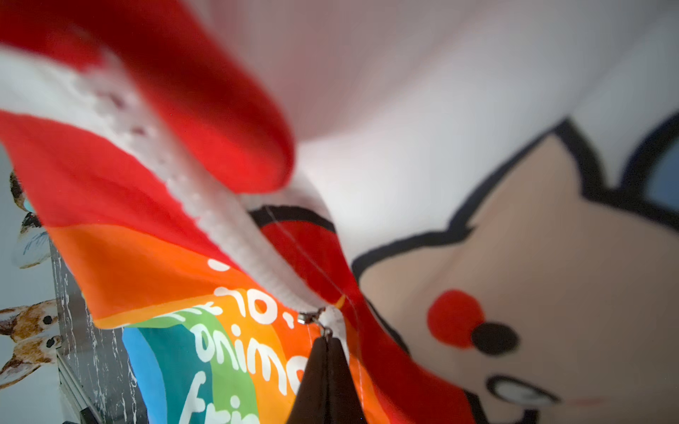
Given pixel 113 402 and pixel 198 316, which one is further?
pixel 113 402

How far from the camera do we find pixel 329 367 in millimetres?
75

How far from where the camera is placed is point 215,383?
16.2 centimetres

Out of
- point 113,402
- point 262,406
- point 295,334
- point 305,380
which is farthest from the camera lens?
point 113,402

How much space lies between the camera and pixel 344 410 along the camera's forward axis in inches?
2.39

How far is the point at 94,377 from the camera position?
0.361 m

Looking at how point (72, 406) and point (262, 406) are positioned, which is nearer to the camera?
point (262, 406)

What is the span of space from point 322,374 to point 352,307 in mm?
29

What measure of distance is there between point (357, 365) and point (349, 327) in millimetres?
15

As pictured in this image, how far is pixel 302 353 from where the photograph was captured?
0.390 feet

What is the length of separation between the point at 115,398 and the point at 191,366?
0.262 meters

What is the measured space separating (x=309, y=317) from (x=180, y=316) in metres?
0.110

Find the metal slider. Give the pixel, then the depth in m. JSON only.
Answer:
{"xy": [312, 316], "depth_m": 0.101}

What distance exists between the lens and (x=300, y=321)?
108mm

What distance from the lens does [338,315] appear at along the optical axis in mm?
100

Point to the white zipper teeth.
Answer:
(234, 234)

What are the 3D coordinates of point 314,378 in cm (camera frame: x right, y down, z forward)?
(-0.5, 4.6, 7.1)

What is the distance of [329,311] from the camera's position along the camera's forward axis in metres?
0.099

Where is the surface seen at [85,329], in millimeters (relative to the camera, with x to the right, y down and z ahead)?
(-377, 165, 365)
